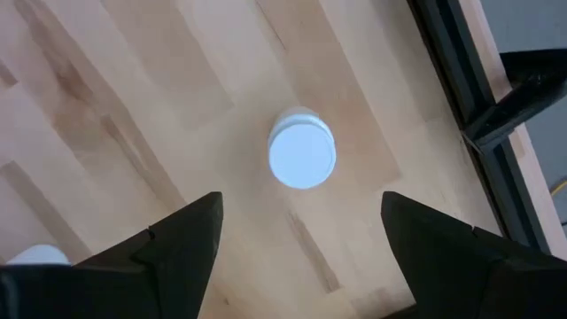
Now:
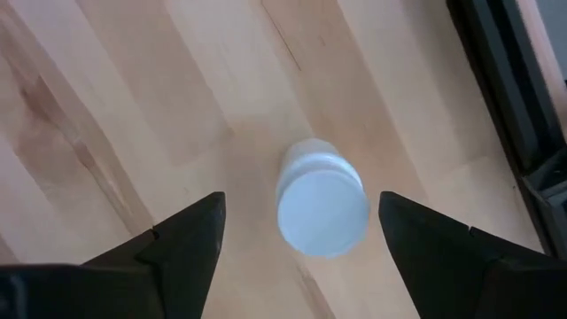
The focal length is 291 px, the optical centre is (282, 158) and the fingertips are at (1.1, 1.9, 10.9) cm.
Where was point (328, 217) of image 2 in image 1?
[307, 158]
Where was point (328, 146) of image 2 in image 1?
[310, 111]
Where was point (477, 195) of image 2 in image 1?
[432, 149]
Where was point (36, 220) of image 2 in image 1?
[72, 182]
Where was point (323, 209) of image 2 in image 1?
[304, 152]
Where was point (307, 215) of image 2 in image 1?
[292, 157]
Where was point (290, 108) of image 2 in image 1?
[279, 82]
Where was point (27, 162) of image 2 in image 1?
[63, 135]
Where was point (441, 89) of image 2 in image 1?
[401, 64]
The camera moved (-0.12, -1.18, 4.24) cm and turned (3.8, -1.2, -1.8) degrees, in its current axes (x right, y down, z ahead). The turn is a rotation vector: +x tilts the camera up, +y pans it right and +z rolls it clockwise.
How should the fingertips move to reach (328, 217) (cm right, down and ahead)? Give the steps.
In image 1: (307, 158)
Lens distortion: small
Without the rotation = (307, 158) rotated by (-3.8, 1.2, 1.8) degrees = (313, 178)
Parallax in y = 178 - 217 = -39 px
Pixels from centre = 178 - 158 = 20 px
Depth = (focal length × move down - pixels from centre × move ahead) / parallax = (291 × (-1.18) - 20 × 4.24) / (-39) = (-343.38 - 84.8) / (-39) = -428.18 / (-39) = 11.0 cm
Right of the camera = (x - centre x) × depth / focal length = (328 - 282) × 11.0 / 291 = 1.7 cm
Down from the camera = (y - centre y) × depth / focal length = (217 - 158) × 11.0 / 291 = 2.2 cm
Offset = (right, down, depth) - fingertips = (1.7, 2.2, 11.0) - (1.1, 1.9, 10.9) = (0.6, 0.3, 0.1) cm
If I closed now, would that point be between the fingertips? yes
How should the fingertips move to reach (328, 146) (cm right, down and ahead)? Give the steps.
In image 1: (310, 111)
Lens distortion: small, but the point shifts too little to triangulate reliably
Depth by eye ≈ 16.4 cm
Right of the camera = (x - centre x) × depth / focal length = (328 - 282) × 16.4 / 291 = 2.6 cm
Down from the camera = (y - centre y) × depth / focal length = (146 - 158) × 16.4 / 291 = -0.7 cm
Offset = (right, down, depth) - fingertips = (2.6, -0.7, 16.4) - (1.1, 1.9, 10.9) = (1.5, -2.6, 5.5) cm
If I closed now, would that point be between the fingertips? no
